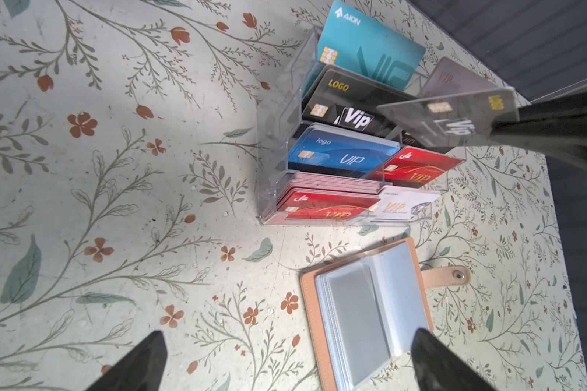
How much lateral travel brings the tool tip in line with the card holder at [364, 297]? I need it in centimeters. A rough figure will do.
8 to the right
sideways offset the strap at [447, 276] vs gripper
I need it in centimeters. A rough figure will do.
19 to the right
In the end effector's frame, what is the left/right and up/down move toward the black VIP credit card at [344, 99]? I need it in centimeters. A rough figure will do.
4 to the right, 7 up
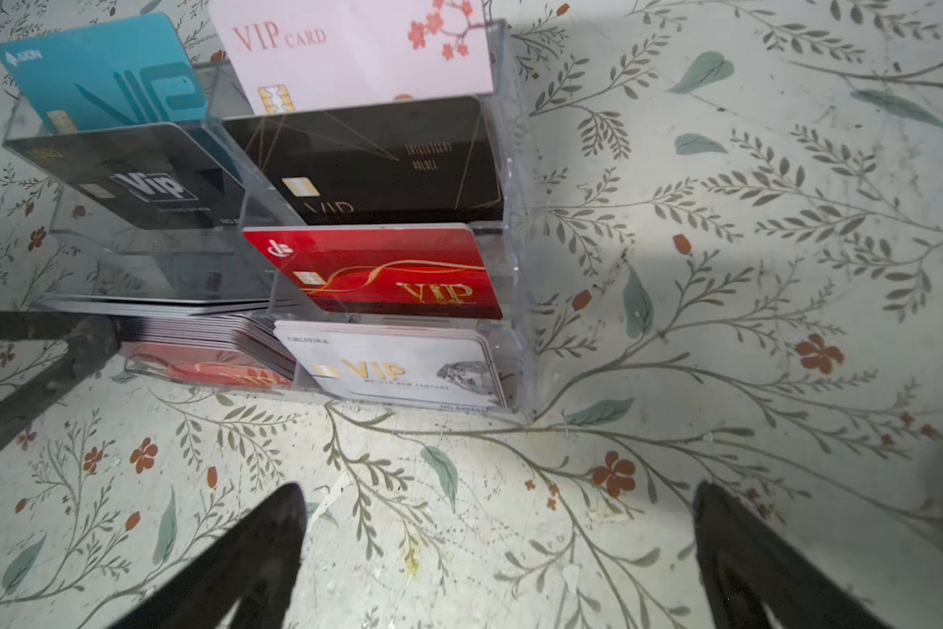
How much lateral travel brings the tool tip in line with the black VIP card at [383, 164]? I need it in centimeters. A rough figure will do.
4 to the left
